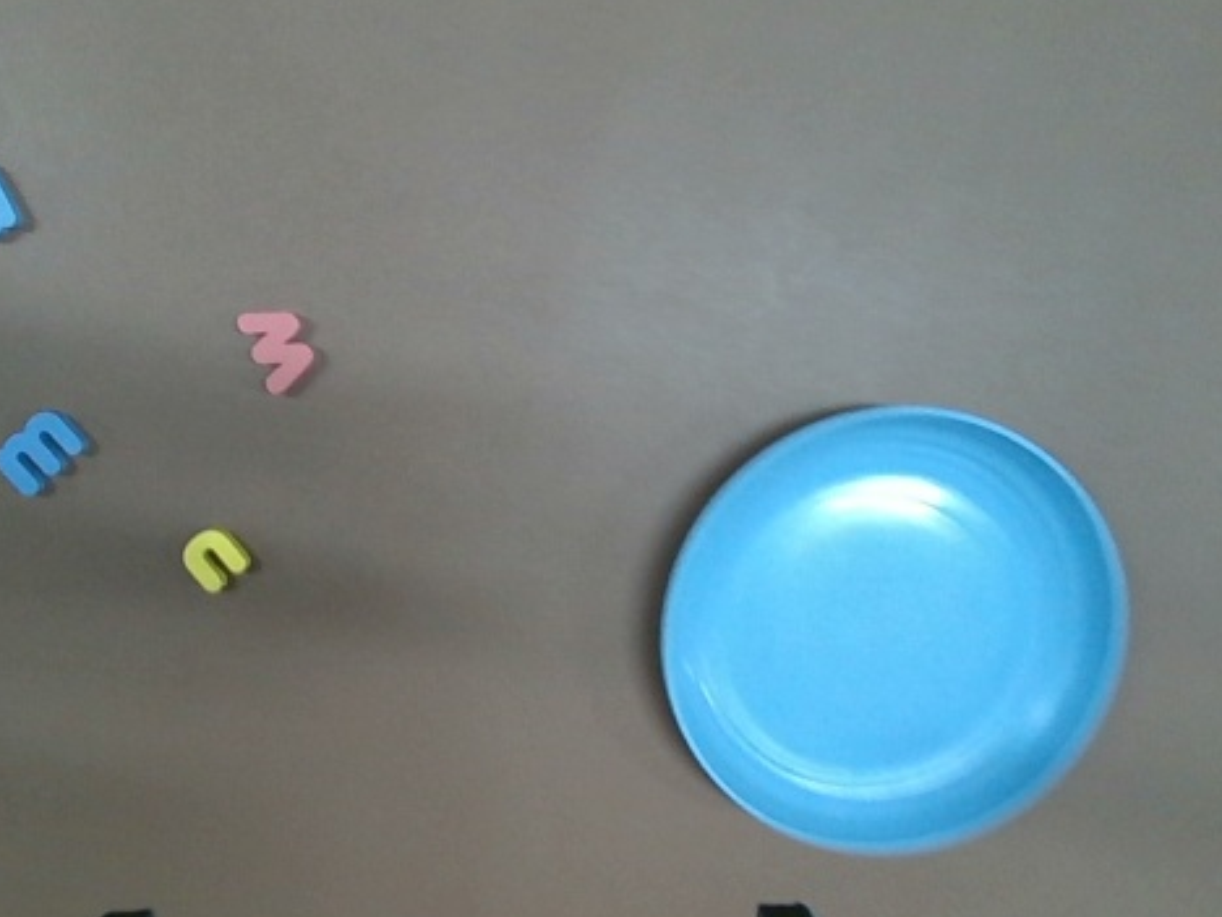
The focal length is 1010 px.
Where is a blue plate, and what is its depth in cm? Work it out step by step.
Position in the image: (896, 607)
Endpoints: (729, 794), (1059, 464)
Size in pixels = √((1059 − 729)² + (794 − 464)²) = 467 px
Actual size ≈ 19.8 cm
Depth = focal length × actual size ÷ size in pixels = 1010 × 19.8 ÷ 467 = 42.8 cm
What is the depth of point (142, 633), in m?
0.46
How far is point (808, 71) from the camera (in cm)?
41.0
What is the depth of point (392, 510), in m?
0.45
